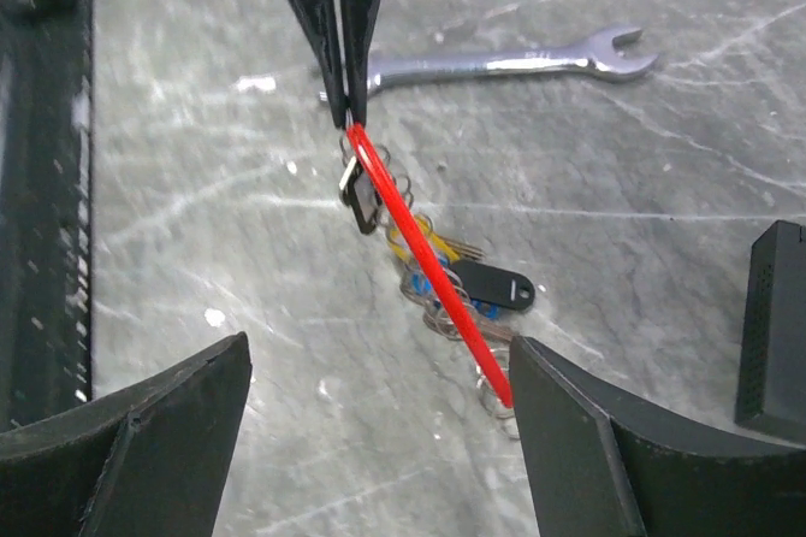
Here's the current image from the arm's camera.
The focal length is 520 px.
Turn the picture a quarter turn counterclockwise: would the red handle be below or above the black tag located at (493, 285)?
below
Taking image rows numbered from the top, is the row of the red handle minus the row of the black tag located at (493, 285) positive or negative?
negative
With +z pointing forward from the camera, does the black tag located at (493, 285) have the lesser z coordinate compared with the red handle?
no
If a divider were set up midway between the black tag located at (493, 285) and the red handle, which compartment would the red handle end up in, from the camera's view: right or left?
left
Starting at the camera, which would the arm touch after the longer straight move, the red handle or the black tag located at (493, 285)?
the black tag
